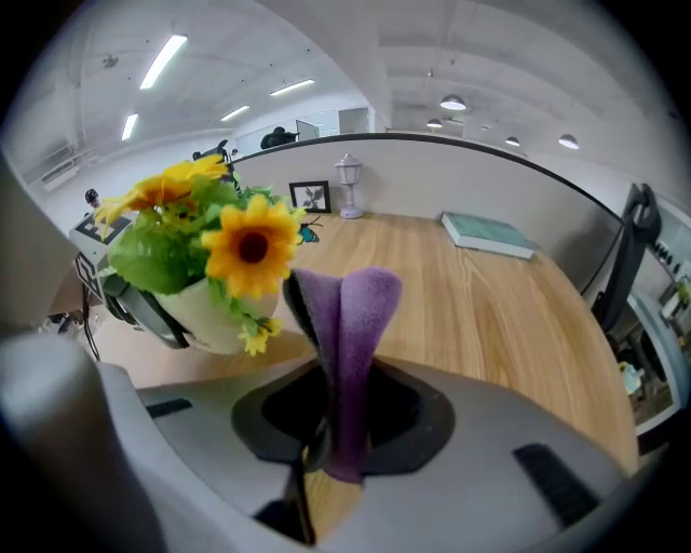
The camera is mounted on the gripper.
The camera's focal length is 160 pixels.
**Estimate depth: the white lantern near (348, 174).**
Approximately 43 cm

**Estimate depth: the purple cloth near (350, 325).**
Approximately 9 cm

**Estimate depth: the teal book near (488, 235).**
Approximately 33 cm

**Estimate depth: pixel (450, 149).**
Approximately 35 cm

**Estimate depth: pixel (351, 233).**
Approximately 42 cm

**Estimate depth: pixel (465, 142).**
Approximately 32 cm

**Between pixel (319, 193) and pixel (382, 123), how much farther out is the latter?**
Approximately 347 cm

